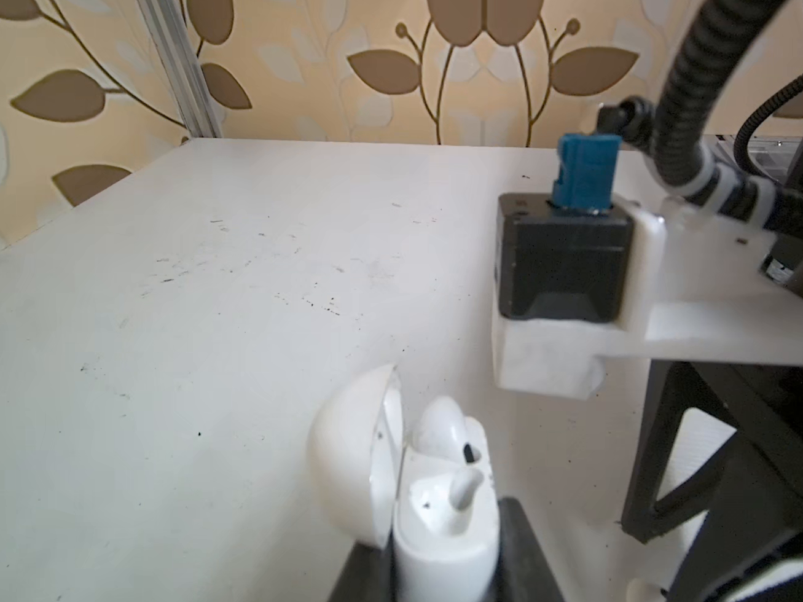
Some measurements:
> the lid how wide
2 centimeters
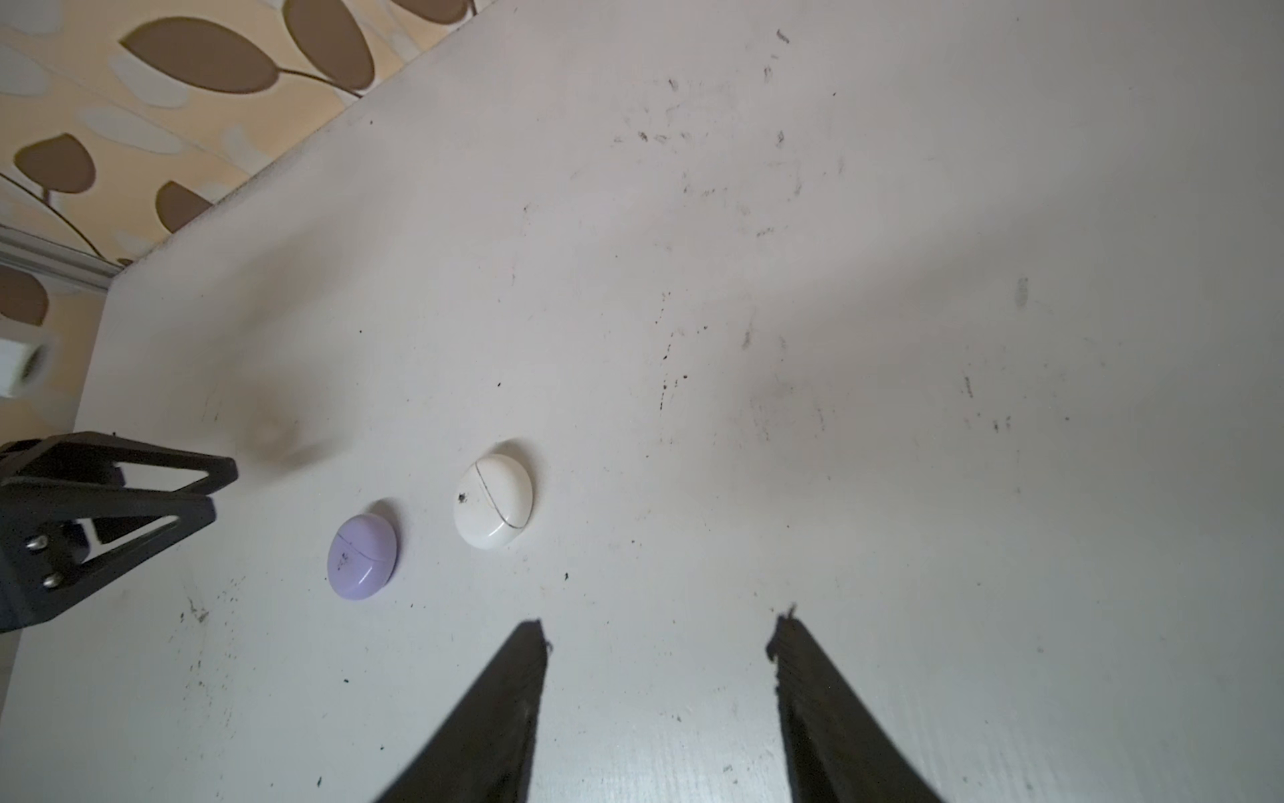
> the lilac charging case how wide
4 centimeters
